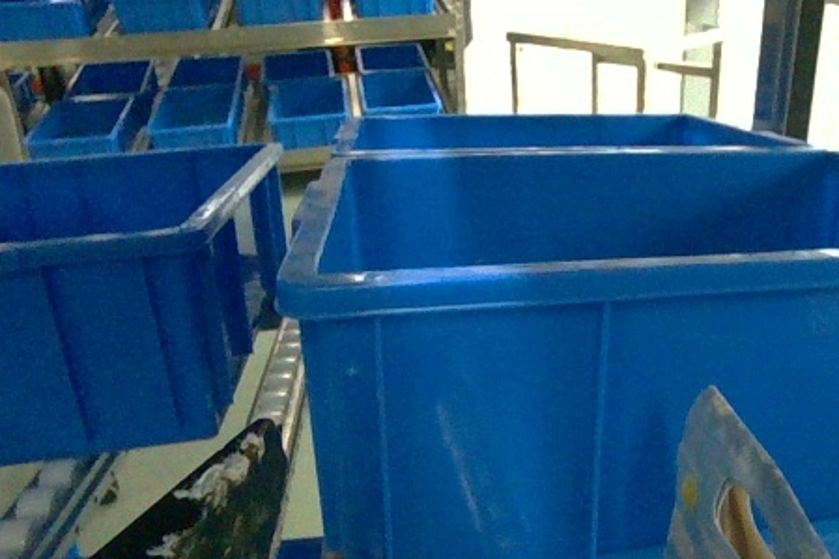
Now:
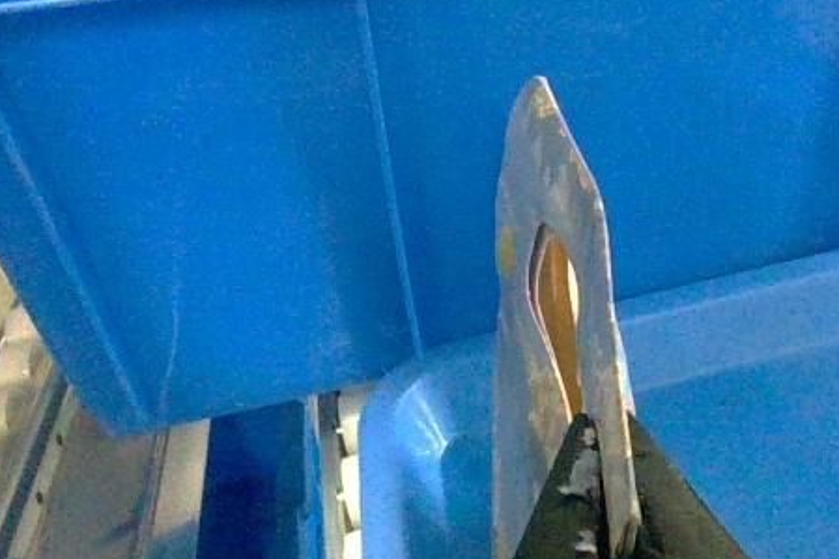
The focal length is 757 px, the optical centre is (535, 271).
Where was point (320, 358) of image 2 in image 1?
[520, 558]
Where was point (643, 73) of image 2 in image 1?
[774, 371]
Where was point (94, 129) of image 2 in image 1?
[424, 386]
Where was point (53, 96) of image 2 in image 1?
[408, 364]
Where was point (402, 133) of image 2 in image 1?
[612, 401]
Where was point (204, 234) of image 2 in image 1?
[469, 459]
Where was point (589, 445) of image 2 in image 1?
on the gripper
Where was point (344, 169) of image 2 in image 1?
[570, 422]
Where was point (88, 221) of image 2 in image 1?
[400, 444]
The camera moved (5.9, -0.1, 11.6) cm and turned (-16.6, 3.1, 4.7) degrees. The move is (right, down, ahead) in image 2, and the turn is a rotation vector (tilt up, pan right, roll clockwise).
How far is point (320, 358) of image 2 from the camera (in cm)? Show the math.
Match in image 1: (520, 558)
Lens distortion: small
Without the rotation = (520, 558) rotated by (16.6, -3.1, -4.7) degrees = (494, 328)
Disparity in x = 494 - 320 = 174 px
Pixels from centre = 494 - 535 = -41 px
Depth = (focal length × move right - pixels from centre × move ahead) / disparity = (757 × 5.9 - (-41) × 11.6) / 174 = (4466.3 - (-475.6)) / 174 = 4941.9 / 174 = 28.4 cm
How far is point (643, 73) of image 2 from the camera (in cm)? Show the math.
Match in image 1: (774, 371)
Lens distortion: small
Without the rotation = (774, 371) rotated by (16.6, -3.1, -4.7) degrees = (729, 132)
Disparity in x = 729 - 643 = 86 px
Pixels from centre = 729 - 535 = 194 px
Depth = (focal length × move right - pixels from centre × move ahead) / disparity = (757 × 5.9 - 194 × 11.6) / 86 = (4466.3 - 2250.4) / 86 = 2215.9 / 86 = 25.8 cm
